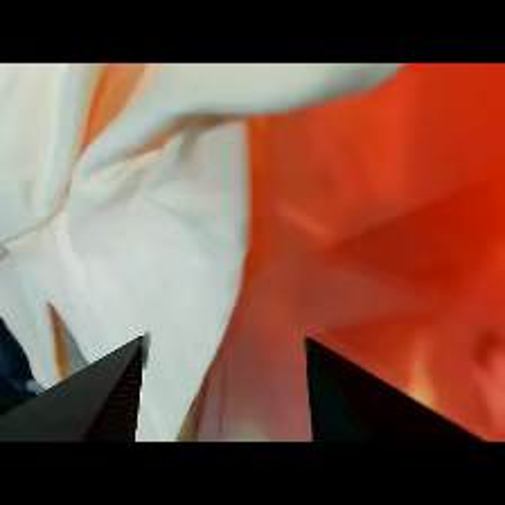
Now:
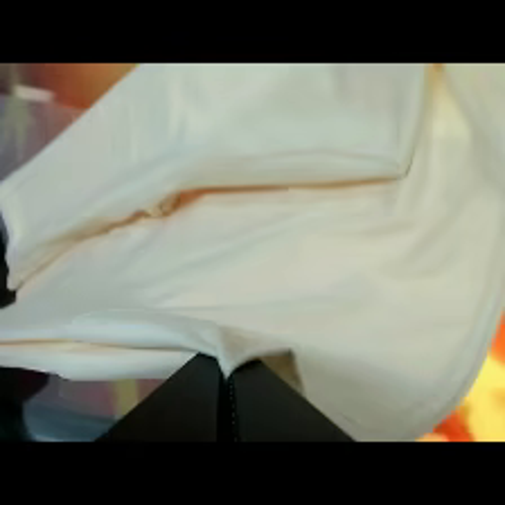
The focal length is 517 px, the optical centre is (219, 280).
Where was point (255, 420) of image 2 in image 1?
on the gripper
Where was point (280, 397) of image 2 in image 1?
on the gripper
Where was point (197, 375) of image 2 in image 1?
on the gripper
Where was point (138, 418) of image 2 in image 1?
on the gripper
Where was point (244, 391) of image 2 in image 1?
on the gripper
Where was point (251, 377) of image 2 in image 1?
on the gripper
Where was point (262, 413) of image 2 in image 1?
on the gripper
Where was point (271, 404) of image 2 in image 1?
on the gripper
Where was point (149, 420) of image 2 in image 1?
on the gripper
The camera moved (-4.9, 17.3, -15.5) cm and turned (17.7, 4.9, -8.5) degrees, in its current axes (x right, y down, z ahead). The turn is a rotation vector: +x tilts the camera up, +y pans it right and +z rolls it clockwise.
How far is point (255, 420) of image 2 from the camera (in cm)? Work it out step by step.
Same point in image 1: it moves with the camera, so can't triangulate
Estimated depth ≈ 13.0 cm
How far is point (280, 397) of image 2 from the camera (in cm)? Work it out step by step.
Same point in image 1: it moves with the camera, so can't triangulate
Estimated depth ≈ 14.0 cm
